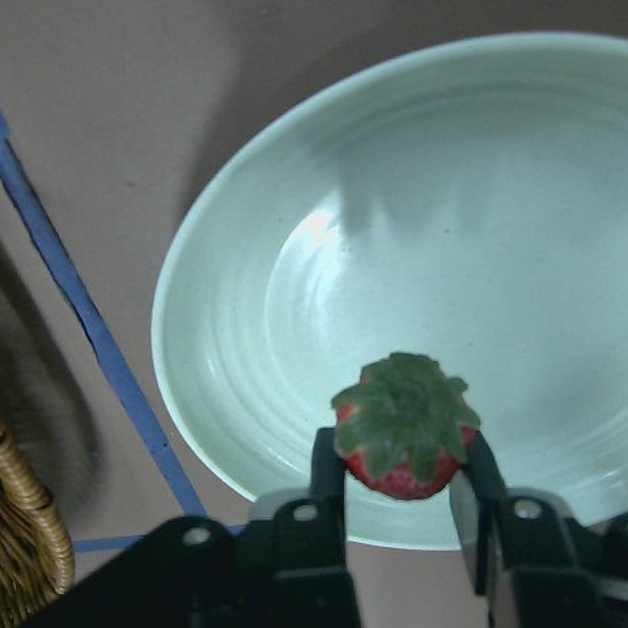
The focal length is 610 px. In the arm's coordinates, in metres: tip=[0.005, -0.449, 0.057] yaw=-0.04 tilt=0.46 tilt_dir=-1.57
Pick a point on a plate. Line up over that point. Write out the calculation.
Plate: pixel (527, 209)
Going straight down, the gripper lands at: (390, 332)
Error right in the picture ≈ 0.039 m
Error up in the picture ≈ 0.044 m
Picture right, in the arm's axes = (cos(yaw), sin(yaw)) = (cos(-0.04), sin(-0.04)) = (0.999, -0.040)
Picture up, in the arm's axes = (-sin(yaw), cos(yaw)) = (0.040, 0.999)
Move = error right × picture right + error up × picture up = 0.039 × (0.999, -0.040) + 0.044 × (0.040, 0.999) = (0.041, 0.042) m
Goal = tip + move = (0.005, -0.449) + (0.041, 0.042) = (0.046, -0.407) m
Distance to move = √(0.041² + 0.042²) = 0.059 m
Lined up to begin with (within 0.02 m)? 0.059 ≥ 0.02, so no
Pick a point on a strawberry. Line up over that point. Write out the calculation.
Strawberry: pixel (406, 425)
Going straight down, the gripper lands at: (390, 332)
Error right in the picture ≈ 0.001 m
Error up in the picture ≈ 0.023 m, after correcting for the viewing angle (in raw pixels, the point is below the landing spot)
Picture right, in the arm's axes = (cos(yaw), sin(yaw)) = (cos(-0.04), sin(-0.04)) = (0.999, -0.040)
Picture up, in the arm's axes = (-sin(yaw), cos(yaw)) = (0.040, 0.999)
Move = error right × picture right + error up × picture up = 0.001 × (0.999, -0.040) + 0.023 × (0.040, 0.999) = (0.002, 0.023) m
Goal = tip + move = (0.005, -0.449) + (0.002, 0.023) = (0.007, -0.426) m
Distance to move = √(0.002² + 0.023²) = 0.023 m
Lined up to begin with (within 0.02 m)? 0.023 ≥ 0.02, so no
